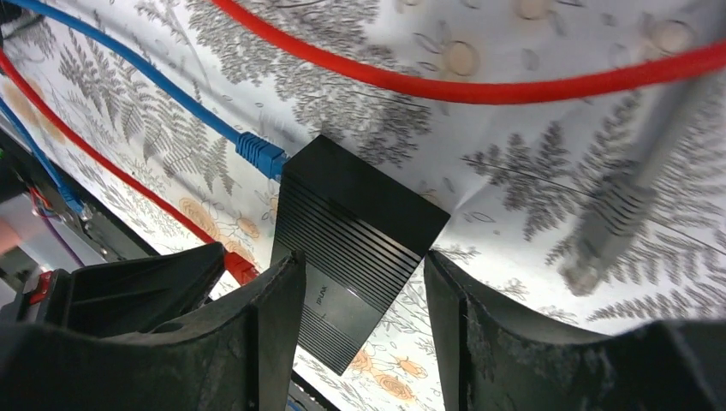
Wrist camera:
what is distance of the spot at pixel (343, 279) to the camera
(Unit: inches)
6.6 in
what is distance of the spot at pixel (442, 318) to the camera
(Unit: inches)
4.5 in
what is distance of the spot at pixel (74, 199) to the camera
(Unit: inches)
15.2 in
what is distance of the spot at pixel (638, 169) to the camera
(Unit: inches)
4.2 in
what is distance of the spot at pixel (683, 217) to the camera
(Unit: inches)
4.3 in
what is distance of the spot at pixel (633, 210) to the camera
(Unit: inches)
4.1 in
